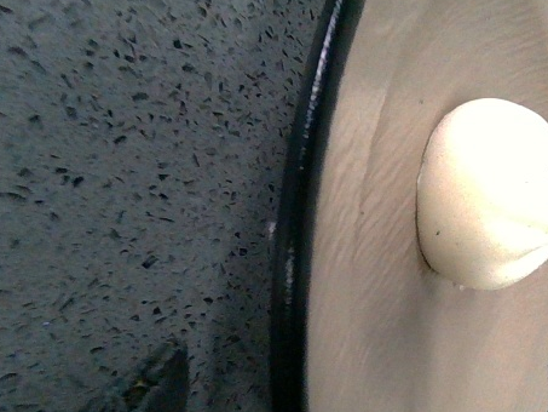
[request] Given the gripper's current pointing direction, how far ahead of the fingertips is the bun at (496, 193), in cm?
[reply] 4.0 centimetres
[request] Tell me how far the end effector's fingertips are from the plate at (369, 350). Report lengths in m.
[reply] 0.029 metres
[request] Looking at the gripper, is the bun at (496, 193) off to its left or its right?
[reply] right
